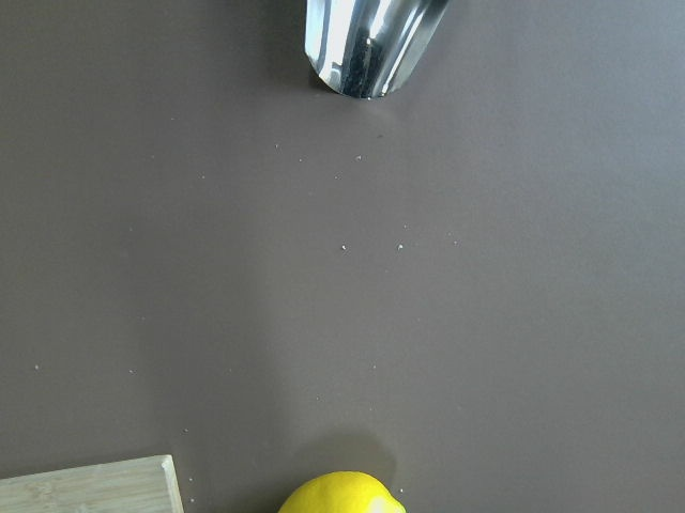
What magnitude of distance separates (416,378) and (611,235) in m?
0.172

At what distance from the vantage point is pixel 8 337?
0.349m

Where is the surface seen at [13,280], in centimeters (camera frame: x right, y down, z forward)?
(-23.1, 1.8, 34.5)

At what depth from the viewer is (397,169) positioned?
1.125 ft

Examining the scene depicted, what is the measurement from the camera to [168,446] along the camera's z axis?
0.359m

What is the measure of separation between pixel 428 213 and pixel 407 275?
4.6 centimetres

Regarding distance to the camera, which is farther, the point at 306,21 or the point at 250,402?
the point at 250,402

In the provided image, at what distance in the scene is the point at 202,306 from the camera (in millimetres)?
349

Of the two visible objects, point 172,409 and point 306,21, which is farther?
point 172,409

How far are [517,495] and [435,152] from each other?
260mm

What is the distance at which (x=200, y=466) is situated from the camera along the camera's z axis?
1.183 ft

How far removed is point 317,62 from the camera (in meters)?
0.317

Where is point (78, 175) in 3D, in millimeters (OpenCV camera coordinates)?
(-182, -54, 339)

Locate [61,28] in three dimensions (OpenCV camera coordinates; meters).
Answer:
(-0.189, -0.152, 0.331)

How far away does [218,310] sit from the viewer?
350 mm

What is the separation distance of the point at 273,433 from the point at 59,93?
27.9cm

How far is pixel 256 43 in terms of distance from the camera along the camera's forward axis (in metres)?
0.334

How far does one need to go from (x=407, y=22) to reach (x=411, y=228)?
132mm

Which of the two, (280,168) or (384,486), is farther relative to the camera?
(384,486)

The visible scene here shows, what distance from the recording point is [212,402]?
0.356m

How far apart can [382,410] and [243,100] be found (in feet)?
0.787
